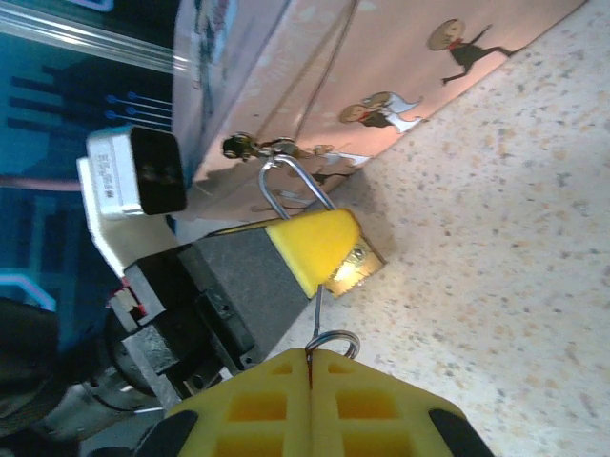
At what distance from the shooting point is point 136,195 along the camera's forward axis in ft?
0.530

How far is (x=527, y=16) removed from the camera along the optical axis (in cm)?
11.5

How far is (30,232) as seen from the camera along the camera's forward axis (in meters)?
0.669

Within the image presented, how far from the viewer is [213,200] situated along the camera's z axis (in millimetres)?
226

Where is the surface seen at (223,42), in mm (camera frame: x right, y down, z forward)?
(-38, -86, 168)

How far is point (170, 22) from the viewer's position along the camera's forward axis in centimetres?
77.1

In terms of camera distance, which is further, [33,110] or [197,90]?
[33,110]

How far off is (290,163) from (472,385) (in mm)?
121

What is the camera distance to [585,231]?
112 mm

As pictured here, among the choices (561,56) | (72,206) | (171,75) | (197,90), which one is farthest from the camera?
(171,75)

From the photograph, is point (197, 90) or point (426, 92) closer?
point (426, 92)

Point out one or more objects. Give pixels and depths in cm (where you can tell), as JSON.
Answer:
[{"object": "padlock", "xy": [356, 269], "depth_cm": 17.4}, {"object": "pink box", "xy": [380, 67], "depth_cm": 12.7}, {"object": "key", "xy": [316, 319]}]

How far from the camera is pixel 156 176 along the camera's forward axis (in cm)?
17.8

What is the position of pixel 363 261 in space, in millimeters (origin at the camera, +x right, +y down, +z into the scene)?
(27, 14, 175)

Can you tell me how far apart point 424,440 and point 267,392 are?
30mm

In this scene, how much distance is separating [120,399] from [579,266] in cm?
20.6

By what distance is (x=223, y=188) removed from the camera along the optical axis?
0.686ft

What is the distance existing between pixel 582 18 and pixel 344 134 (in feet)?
0.294
